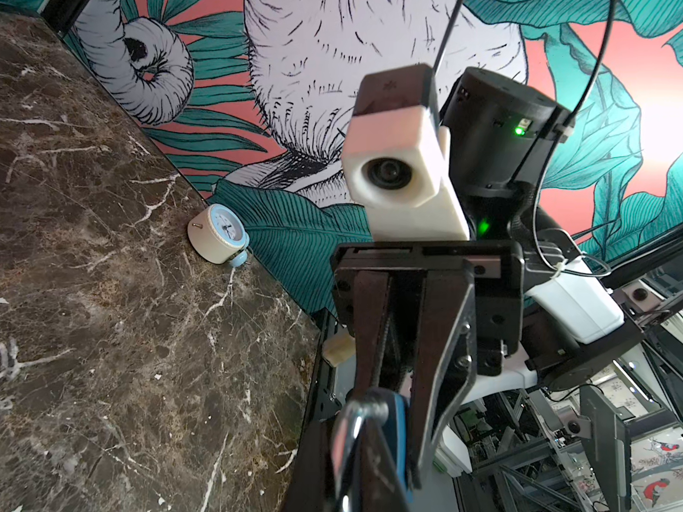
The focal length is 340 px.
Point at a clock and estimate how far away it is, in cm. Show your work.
Location: (217, 229)
Edges: (198, 215), (244, 261)
Span in the image = sqrt((244 - 198)**2 + (261 - 215)**2) = 65 px
Actual span ~ 10.3 cm
Distance from the camera = focal length * actual span / span in the image = 340 * 10.3 / 65 = 53.9 cm
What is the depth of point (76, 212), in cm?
41.0
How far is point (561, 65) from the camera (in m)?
0.567
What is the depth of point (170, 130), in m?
0.668
